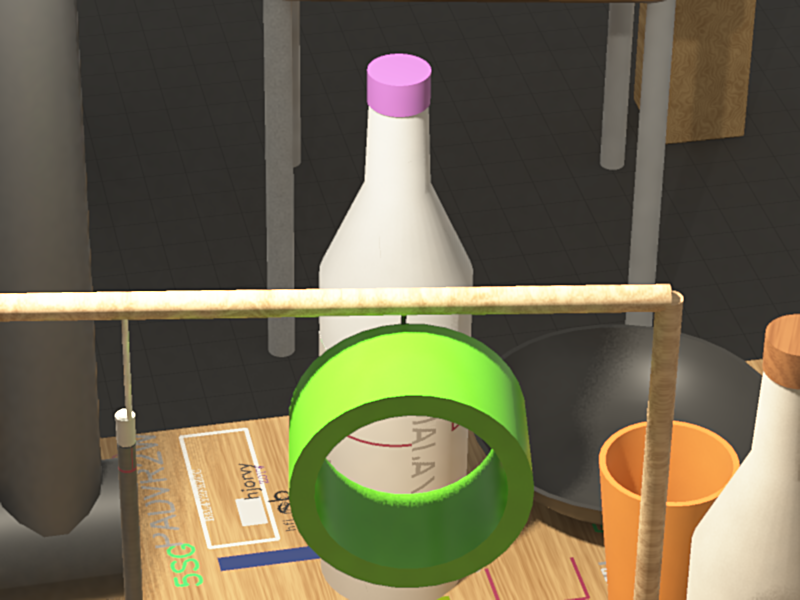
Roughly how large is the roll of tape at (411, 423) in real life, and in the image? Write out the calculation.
Real size: about 10.7 cm
Opposite edges: (411, 323), (411, 587)
Size in the image = 587 - 323 = 264 px
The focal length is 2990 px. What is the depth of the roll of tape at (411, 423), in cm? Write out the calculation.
Depth = focal length * real size / size in the image = 2990 * 10.7 / 264 = 121.2 cm
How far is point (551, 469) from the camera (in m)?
1.648
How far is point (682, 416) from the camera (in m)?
1.683
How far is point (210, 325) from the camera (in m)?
3.232
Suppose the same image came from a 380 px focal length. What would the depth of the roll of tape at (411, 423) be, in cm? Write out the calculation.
Depth = focal length * real size / size in the image = 380 * 10.7 / 264 = 15.4 cm
